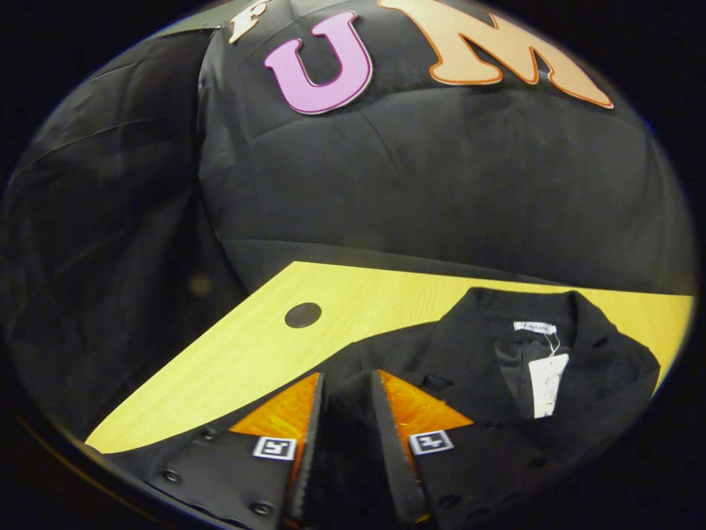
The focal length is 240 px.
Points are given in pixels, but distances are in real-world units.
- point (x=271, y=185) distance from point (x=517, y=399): 614 mm
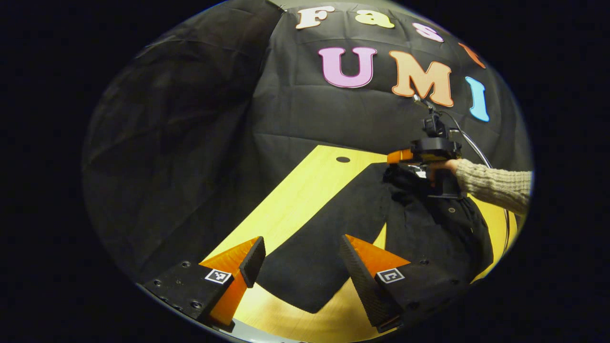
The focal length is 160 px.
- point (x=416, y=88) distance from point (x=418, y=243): 679 mm
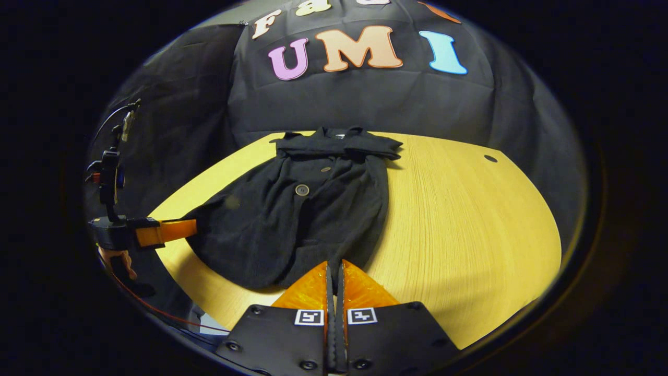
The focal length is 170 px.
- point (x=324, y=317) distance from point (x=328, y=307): 14 mm
